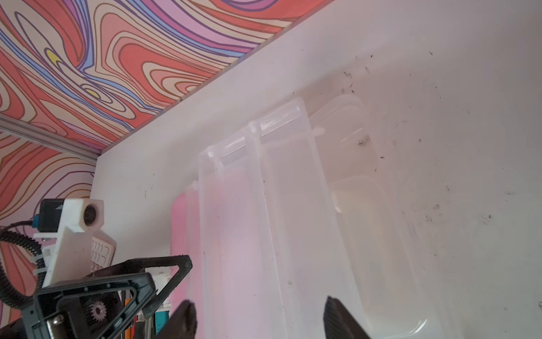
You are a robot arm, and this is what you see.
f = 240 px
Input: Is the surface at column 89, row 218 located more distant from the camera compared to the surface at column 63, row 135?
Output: No.
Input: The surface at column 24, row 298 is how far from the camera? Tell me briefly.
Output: I'd estimate 18.0 cm.
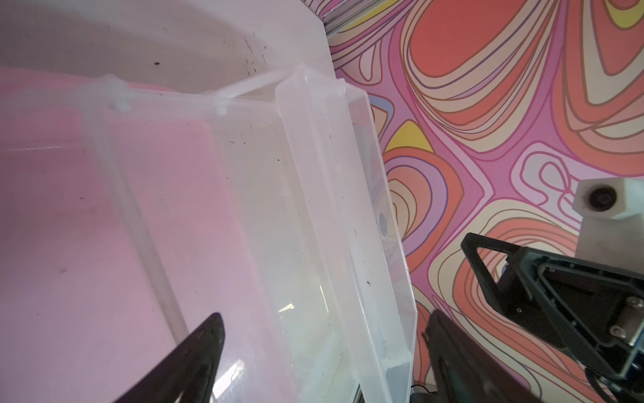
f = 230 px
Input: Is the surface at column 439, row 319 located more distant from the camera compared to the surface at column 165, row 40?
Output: No.
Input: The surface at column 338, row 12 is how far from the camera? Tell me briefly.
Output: I'd estimate 58.2 cm.
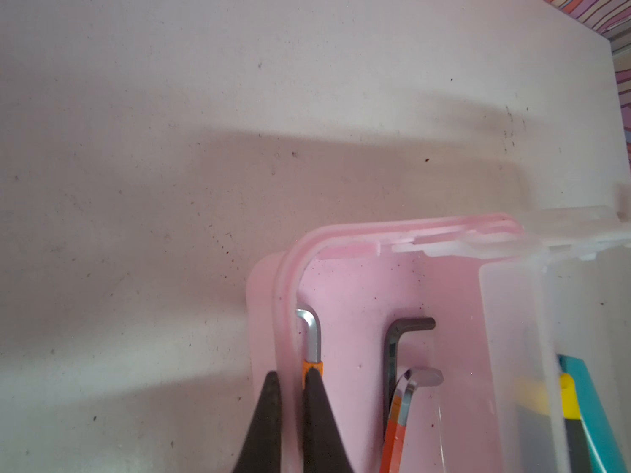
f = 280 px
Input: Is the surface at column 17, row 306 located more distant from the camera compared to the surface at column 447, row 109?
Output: No.
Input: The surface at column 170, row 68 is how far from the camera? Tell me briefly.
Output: I'd estimate 14.6 cm.
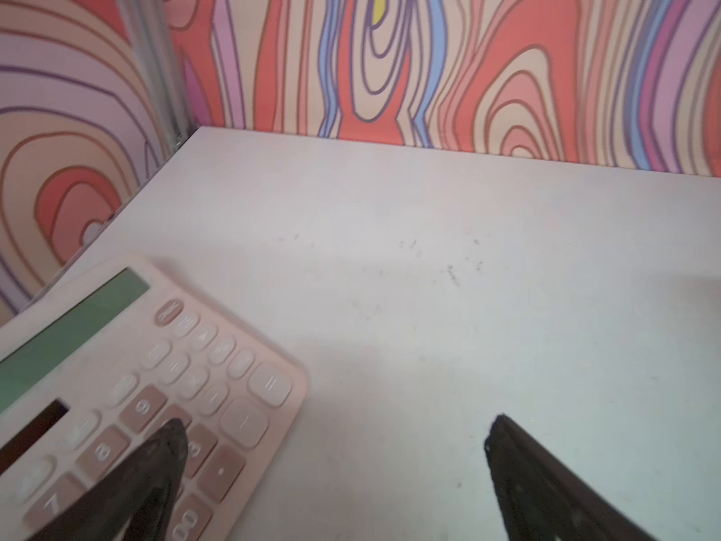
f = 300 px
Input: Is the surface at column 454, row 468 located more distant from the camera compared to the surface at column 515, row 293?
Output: No.
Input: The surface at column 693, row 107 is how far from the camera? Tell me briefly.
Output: I'd estimate 39.6 cm.
